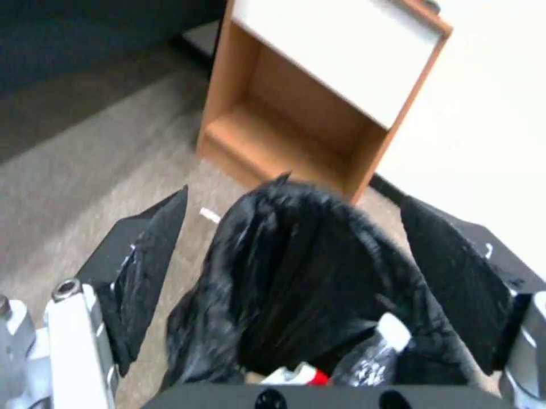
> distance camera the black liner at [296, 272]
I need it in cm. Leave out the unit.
35
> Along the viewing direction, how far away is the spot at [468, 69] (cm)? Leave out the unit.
81
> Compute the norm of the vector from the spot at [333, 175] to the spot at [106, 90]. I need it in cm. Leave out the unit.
64
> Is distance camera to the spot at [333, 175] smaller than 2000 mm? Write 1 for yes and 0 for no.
1
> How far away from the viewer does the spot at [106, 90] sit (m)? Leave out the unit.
0.72
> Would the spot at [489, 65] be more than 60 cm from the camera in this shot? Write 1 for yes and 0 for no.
1
